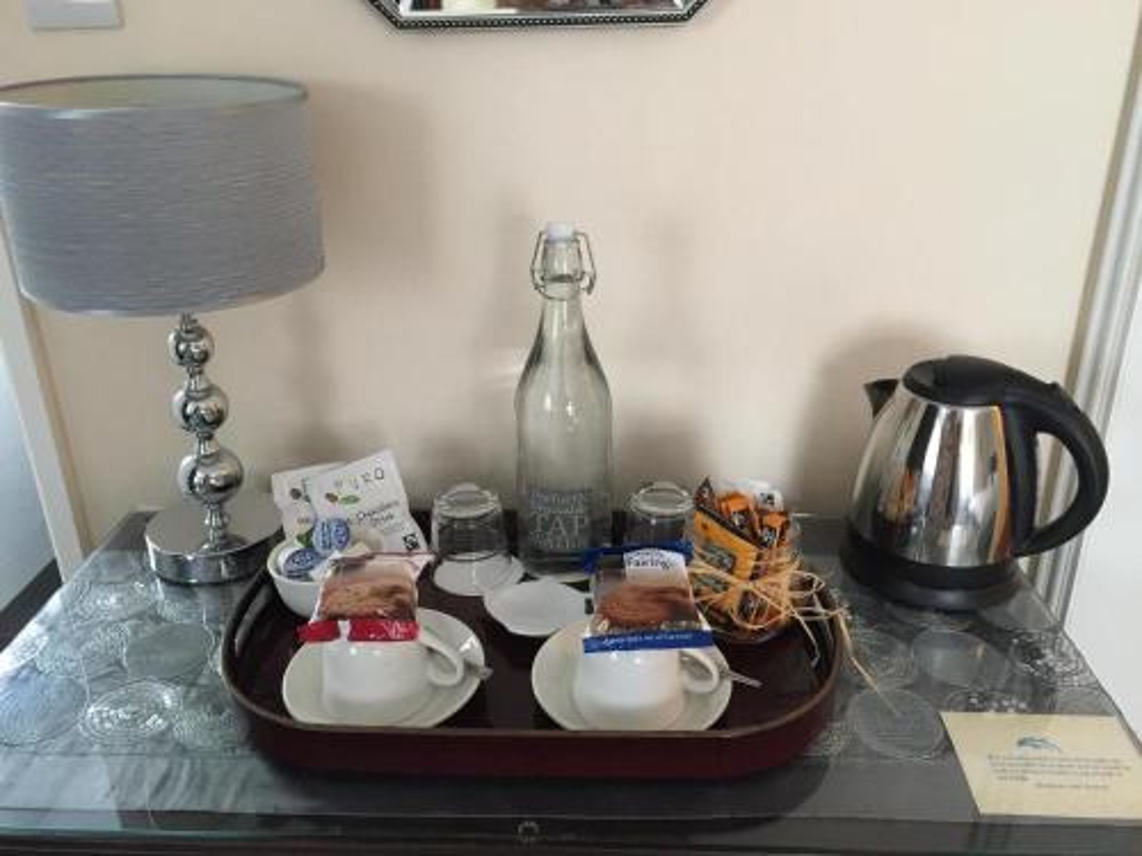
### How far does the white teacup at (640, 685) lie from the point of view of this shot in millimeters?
Approx. 1037 mm

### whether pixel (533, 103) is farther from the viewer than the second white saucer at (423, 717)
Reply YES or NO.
YES

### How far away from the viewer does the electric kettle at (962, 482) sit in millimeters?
Approx. 1178 mm

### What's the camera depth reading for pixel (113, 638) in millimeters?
Approx. 1193 mm

